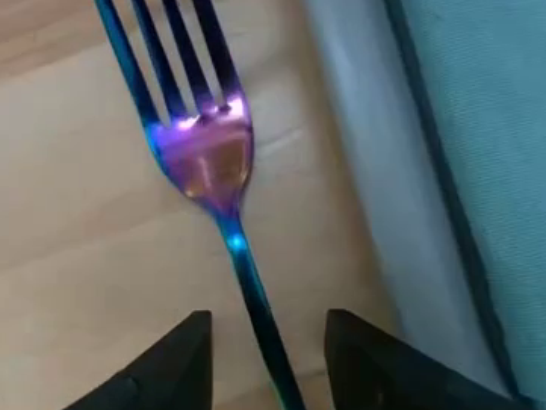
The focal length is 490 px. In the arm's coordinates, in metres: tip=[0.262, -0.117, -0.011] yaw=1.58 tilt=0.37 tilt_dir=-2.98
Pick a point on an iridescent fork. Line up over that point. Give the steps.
Iridescent fork: pixel (203, 136)
Going straight down, the gripper lands at: (275, 332)
Error right in the image ≈ -0.016 m
Error up in the image ≈ 0.043 m
Image right, in the arm's axes = (cos(yaw), sin(yaw)) = (cos(1.58), sin(1.58)) = (-0.009, 1.000)
Image up, in the arm's axes = (-sin(yaw), cos(yaw)) = (-1.000, -0.009)
Move = error right × image right + error up × image up = -0.016 × (-0.009, 1.000) + 0.043 × (-1.000, -0.009) = (-0.043, -0.016) m
Target = tip + move = (0.262, -0.117) + (-0.043, -0.016) = (0.219, -0.133) m
Distance to move = √((-0.043)² + (-0.016)²) = 0.046 m
Lined up already (within 0.02 m)? 0.046 ≥ 0.02, so no
